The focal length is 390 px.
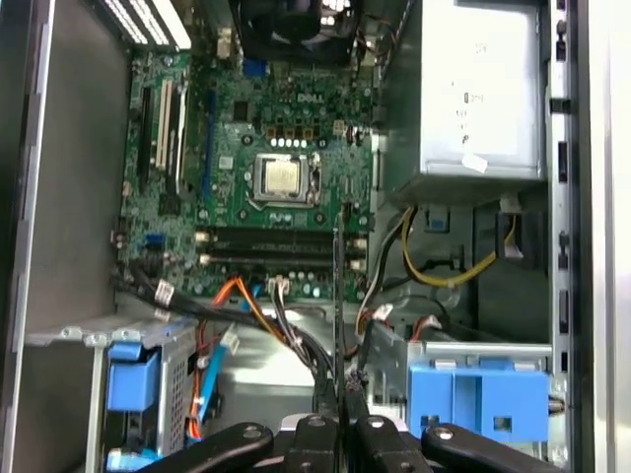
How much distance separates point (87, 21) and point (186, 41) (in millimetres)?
86

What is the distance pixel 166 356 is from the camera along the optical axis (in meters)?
0.253

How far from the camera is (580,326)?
23.1 cm

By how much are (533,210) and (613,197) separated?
48 millimetres

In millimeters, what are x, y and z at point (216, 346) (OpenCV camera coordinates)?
(-85, 91, 338)

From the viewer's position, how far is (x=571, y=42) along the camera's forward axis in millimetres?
244

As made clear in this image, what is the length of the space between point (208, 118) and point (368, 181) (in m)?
0.166

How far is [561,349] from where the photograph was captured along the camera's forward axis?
0.231 m

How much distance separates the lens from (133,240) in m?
0.376

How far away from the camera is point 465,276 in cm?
31.3

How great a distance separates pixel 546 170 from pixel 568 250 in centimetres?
5.2

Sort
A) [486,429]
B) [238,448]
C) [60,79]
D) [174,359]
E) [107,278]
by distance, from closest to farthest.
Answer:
[238,448] < [486,429] < [174,359] < [60,79] < [107,278]

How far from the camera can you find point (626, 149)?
0.240 meters

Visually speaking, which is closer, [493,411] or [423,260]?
[493,411]

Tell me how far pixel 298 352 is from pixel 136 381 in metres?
0.127

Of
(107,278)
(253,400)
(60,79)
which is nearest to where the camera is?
(60,79)

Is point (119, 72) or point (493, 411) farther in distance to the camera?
point (119, 72)

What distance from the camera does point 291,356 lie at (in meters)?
0.392

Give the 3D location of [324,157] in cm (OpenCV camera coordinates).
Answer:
(1.1, -8.4, 39.0)

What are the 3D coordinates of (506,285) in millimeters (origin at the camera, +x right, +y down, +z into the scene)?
(155, 35, 314)

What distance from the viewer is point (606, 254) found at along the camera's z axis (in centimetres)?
23.0

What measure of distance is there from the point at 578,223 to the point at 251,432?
0.230 meters

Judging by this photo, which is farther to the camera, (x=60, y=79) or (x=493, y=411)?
(x=60, y=79)
